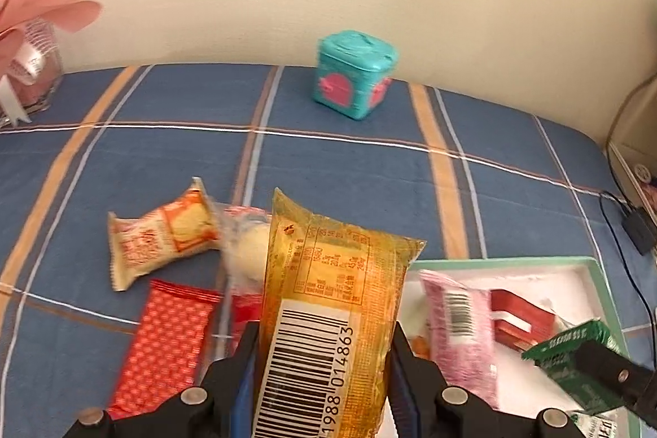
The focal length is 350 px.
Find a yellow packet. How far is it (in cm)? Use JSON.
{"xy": [335, 279], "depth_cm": 10.7}
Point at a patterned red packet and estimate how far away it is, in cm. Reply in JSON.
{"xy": [162, 360], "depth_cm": 22.1}
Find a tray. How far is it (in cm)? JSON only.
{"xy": [570, 287], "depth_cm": 31.2}
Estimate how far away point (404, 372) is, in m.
0.090
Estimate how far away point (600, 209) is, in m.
0.395
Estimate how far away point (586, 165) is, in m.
0.451
